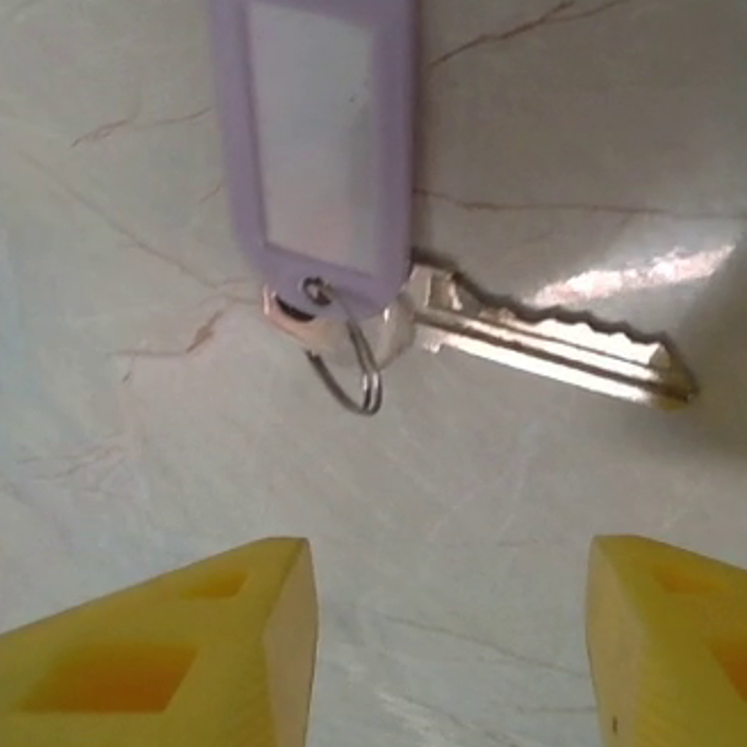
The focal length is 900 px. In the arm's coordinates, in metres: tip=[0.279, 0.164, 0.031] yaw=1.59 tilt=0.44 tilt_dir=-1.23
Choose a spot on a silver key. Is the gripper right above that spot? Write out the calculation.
Silver key: pixel (572, 349)
Where the gripper would land: (519, 439)
Gap right in the picture ≈ 0.005 m
Gap up in the picture ≈ 0.017 m
Picture right, in the arm's axes = (cos(yaw), sin(yaw)) = (cos(1.59), sin(1.59)) = (-0.019, 1.000)
Picture up, in the arm's axes = (-sin(yaw), cos(yaw)) = (-1.000, -0.019)
Move = gap right × picture right + gap up × picture up = 0.005 × (-0.019, 1.000) + 0.017 × (-1.000, -0.019) = (-0.017, 0.005) m
Target = tip + move = (0.279, 0.164) + (-0.017, 0.005) = (0.262, 0.169) m
Distance to move = √((-0.017)² + 0.005²) = 0.018 m
Lined up (within 0.02 m)? 0.018 < 0.02, so yes
